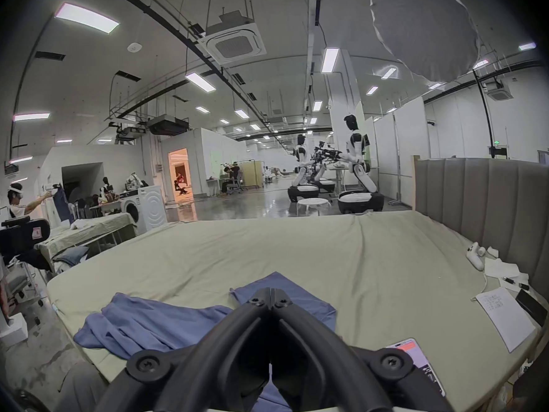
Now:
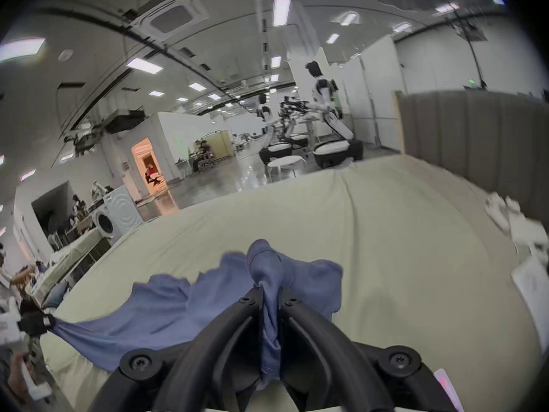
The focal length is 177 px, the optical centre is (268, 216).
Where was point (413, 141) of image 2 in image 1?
[423, 200]
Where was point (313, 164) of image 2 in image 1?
[336, 209]
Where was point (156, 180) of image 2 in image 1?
[183, 190]
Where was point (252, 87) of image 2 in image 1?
[291, 125]
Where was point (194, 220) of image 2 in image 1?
[233, 230]
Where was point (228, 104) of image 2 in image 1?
[265, 137]
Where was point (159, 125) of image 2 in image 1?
[200, 140]
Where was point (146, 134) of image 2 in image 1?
[185, 144]
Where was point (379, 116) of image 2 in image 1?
[403, 173]
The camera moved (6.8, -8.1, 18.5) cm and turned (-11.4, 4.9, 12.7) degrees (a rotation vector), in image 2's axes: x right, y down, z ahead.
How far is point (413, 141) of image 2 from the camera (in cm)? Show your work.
Same point in image 1: (423, 200)
Lens distortion: too large to triangulate
Depth by eye: about 66.5 cm
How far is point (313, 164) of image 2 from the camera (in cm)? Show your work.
Same point in image 1: (336, 209)
Lens distortion: small
With the camera's turn undone = (336, 209) rotated by (11.4, -4.9, -12.7) degrees = (314, 160)
Disparity in y = 160 - 164 = -4 px, too small to triangulate
Depth by eye: about 285.8 cm
